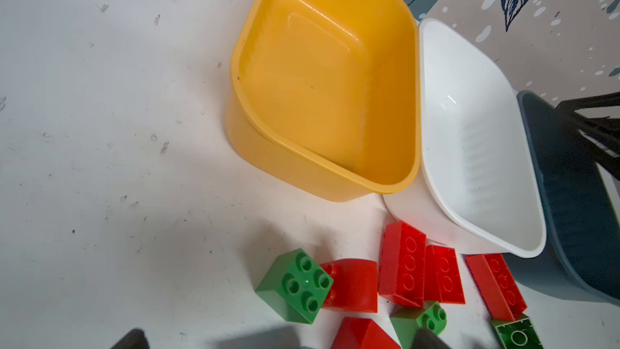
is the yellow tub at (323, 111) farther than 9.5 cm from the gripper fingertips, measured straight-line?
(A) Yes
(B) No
A
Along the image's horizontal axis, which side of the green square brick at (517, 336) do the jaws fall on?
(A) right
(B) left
B
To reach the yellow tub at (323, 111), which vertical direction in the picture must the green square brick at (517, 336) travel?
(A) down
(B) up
B
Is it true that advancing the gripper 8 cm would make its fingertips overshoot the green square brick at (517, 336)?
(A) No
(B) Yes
A
